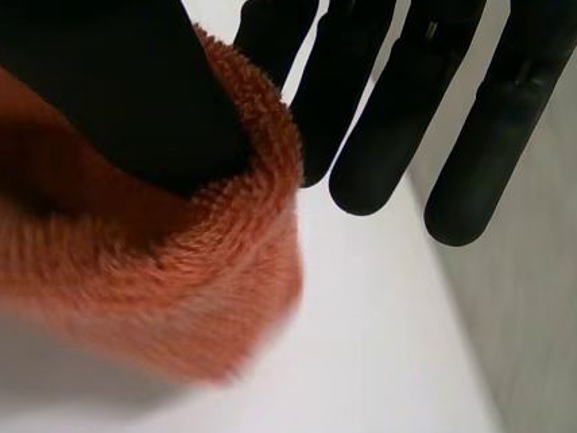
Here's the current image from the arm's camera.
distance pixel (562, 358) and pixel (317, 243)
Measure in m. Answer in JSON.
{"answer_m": 0.350}
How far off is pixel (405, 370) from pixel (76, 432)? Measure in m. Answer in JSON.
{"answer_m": 0.299}
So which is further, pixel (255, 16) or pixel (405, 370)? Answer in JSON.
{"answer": "pixel (405, 370)"}
